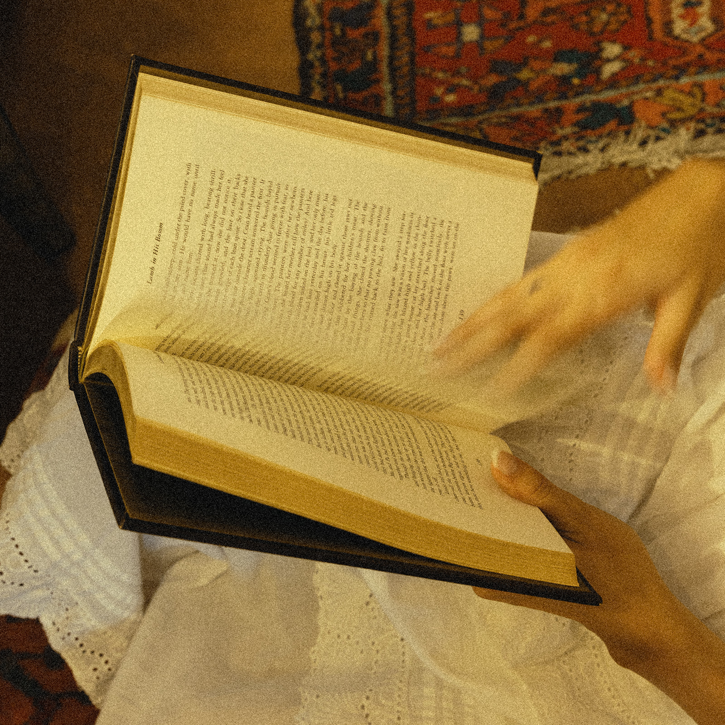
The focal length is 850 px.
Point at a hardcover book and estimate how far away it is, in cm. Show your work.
Location: (304, 335)
Edge pixels: (134, 57), (469, 583)
Span in pixels = √((469 − 134)² + (583 − 57)²) = 624 px
Actual span ≈ 29.2 cm
Depth = focal length × actual span ÷ span in pixels = 850 × 29.2 ÷ 624 = 39.8 cm
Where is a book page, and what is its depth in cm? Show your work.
Location: (339, 442)
Edge pixels: (125, 365), (567, 550)
Span in pixels = √((567 − 125)² + (550 − 365)²) = 479 px
Actual span ≈ 20.9 cm
Depth = focal length × actual span ÷ span in pixels = 850 × 20.9 ÷ 479 = 37.1 cm
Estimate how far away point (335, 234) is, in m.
0.411
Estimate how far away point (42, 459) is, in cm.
44.6
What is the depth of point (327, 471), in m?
0.345
